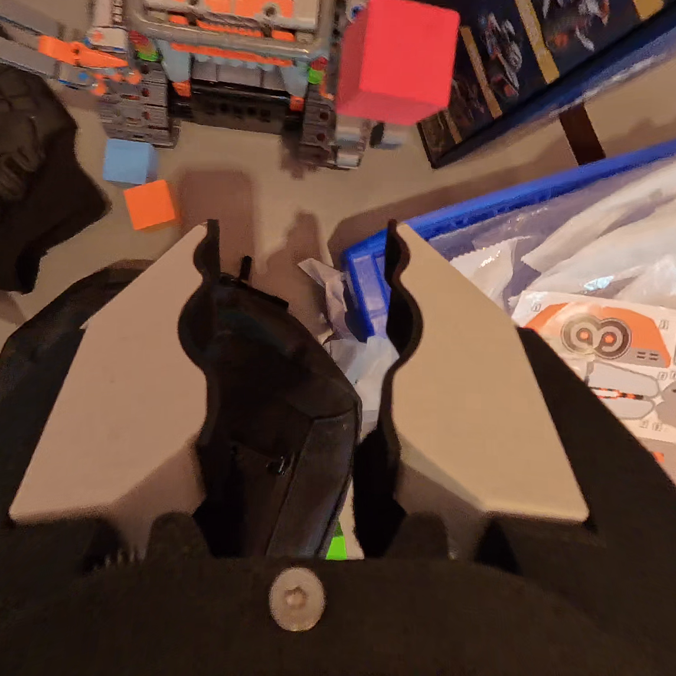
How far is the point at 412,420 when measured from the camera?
0.254ft

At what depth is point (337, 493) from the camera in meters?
0.255

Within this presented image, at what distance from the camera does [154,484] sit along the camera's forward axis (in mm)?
67

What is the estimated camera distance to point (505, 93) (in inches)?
8.36

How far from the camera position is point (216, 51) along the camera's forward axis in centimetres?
19.7

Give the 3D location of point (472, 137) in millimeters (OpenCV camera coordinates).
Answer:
(75, -113, 257)

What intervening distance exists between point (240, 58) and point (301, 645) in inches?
8.77

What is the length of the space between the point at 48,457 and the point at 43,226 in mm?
249

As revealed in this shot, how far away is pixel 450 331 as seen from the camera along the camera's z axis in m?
0.094

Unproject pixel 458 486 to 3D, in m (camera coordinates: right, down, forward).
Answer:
(0.016, 0.019, 0.070)

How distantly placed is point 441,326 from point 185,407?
50mm

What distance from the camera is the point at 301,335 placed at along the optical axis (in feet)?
0.806

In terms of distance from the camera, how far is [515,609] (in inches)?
2.16

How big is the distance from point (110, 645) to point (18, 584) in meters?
0.016

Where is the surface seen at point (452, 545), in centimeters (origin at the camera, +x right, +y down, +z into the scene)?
(1.6, 2.8, 7.3)

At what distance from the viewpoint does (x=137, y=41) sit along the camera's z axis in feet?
0.615
